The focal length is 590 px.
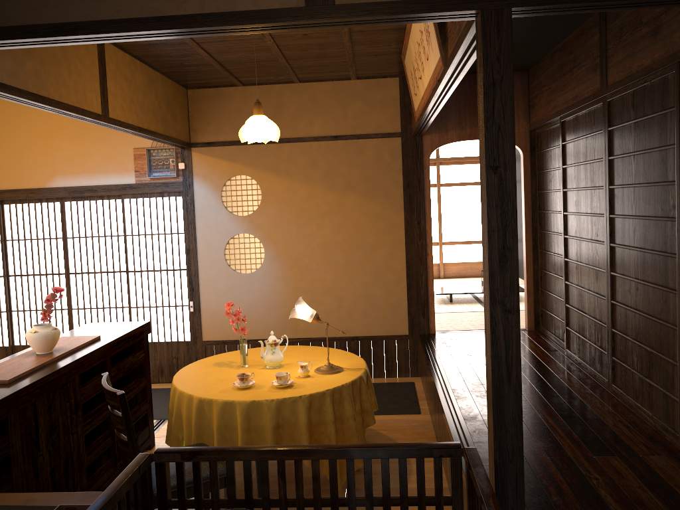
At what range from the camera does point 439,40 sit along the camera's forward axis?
2.96m

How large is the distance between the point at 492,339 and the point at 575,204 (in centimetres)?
296

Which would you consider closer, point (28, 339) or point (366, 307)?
point (28, 339)

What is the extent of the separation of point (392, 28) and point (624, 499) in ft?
10.7

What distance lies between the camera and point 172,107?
18.2 feet

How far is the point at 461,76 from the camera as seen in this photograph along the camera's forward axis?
3.08m

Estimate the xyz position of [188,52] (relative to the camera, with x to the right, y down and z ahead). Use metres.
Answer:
(-1.20, -1.46, 4.65)

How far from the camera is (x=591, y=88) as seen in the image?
4.15 meters

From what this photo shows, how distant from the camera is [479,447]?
3212 mm

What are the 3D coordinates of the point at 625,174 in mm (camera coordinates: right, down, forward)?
(1790, -399, 3695)

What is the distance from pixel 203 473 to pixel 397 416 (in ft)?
7.52

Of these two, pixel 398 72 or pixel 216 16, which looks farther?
pixel 398 72

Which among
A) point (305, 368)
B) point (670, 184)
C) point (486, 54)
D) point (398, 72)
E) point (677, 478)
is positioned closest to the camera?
point (486, 54)

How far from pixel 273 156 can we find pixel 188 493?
3.69m

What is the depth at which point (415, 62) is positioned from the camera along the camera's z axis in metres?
4.17

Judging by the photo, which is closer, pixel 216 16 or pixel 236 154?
pixel 216 16

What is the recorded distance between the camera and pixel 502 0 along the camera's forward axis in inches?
78.8

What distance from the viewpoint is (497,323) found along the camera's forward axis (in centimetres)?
207

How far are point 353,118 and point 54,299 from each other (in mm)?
3343

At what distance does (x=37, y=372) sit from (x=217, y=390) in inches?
39.6

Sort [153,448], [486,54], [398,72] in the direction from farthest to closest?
[398,72] → [153,448] → [486,54]

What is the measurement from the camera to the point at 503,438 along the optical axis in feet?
6.86

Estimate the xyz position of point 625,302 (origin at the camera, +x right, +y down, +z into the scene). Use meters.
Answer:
(1.83, 0.41, 3.77)
